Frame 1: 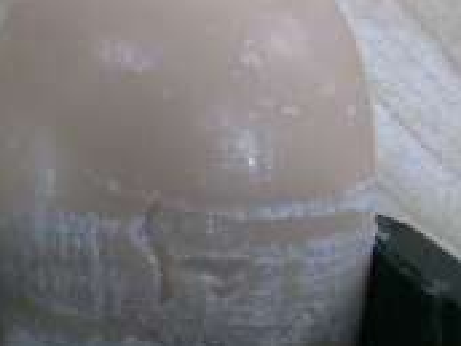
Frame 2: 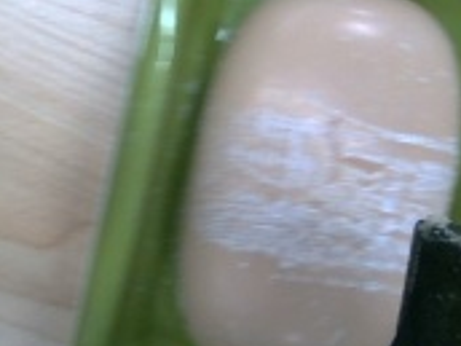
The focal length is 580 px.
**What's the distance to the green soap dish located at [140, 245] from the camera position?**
4.9 inches

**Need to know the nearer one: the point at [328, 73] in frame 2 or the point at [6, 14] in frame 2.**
the point at [328, 73] in frame 2

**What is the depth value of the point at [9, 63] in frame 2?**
5.9 inches

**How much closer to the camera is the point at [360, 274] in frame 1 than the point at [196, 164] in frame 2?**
1.7 inches

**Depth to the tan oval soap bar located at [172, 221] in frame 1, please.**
2.5 inches

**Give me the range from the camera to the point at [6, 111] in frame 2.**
5.9 inches

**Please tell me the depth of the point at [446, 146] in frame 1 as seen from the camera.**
4.1 inches

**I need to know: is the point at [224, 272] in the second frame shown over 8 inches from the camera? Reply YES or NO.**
NO

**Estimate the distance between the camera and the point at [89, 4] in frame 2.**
6.0 inches

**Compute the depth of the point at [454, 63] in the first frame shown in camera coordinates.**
4.0 inches

